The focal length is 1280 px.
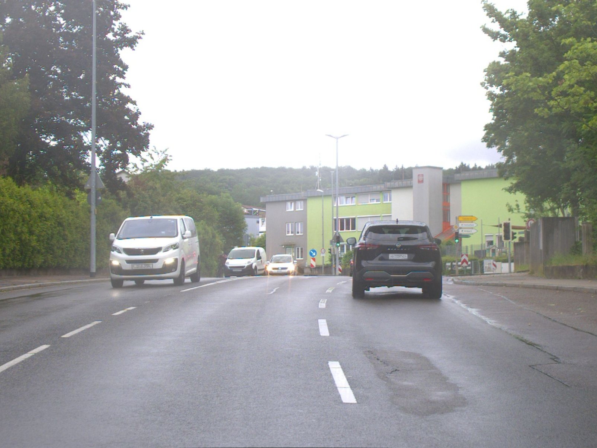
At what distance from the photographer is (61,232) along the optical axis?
46013 millimetres

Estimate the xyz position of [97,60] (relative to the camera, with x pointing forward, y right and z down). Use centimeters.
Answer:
(5067, -798, -645)

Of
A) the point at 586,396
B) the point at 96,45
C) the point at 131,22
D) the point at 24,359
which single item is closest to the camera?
the point at 586,396

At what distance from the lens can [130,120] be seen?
5316 cm

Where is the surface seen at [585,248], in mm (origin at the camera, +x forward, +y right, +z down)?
(38563, 8626, 723)

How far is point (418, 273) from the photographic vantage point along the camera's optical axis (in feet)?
82.7

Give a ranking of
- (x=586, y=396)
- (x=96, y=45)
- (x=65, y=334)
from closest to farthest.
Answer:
(x=586, y=396) < (x=65, y=334) < (x=96, y=45)

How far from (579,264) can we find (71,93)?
76.6ft

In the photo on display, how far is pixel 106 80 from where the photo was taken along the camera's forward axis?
4676 cm

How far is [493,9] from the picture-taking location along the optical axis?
4392 cm

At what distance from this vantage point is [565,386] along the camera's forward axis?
11713 mm

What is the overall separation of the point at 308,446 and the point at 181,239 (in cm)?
2557

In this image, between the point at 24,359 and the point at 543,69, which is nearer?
the point at 24,359

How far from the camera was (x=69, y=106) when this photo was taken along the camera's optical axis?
49594 millimetres

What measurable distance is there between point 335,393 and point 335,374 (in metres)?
1.36

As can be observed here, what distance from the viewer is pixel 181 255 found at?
109ft

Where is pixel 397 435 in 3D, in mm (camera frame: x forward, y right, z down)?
(8871, 684, 1456)

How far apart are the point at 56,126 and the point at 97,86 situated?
11.4 feet

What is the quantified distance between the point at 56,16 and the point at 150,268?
22.6 metres

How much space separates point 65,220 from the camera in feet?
153

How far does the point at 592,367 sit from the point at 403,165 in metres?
12.1

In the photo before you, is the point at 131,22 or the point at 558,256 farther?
the point at 131,22

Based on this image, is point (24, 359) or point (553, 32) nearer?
point (24, 359)
